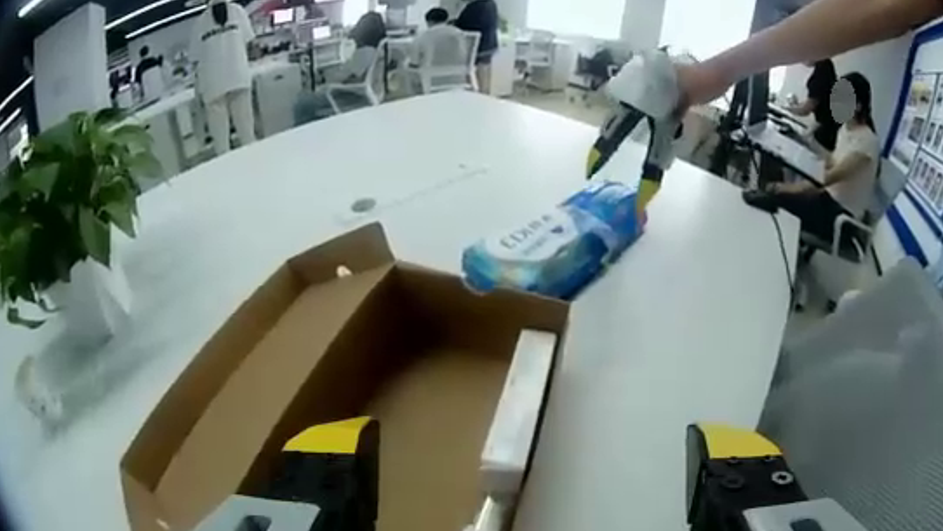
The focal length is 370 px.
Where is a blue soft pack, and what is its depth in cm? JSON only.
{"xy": [561, 251], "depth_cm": 37.7}
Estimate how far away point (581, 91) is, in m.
4.47
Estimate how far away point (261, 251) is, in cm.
42.6
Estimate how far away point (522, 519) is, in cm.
22.7
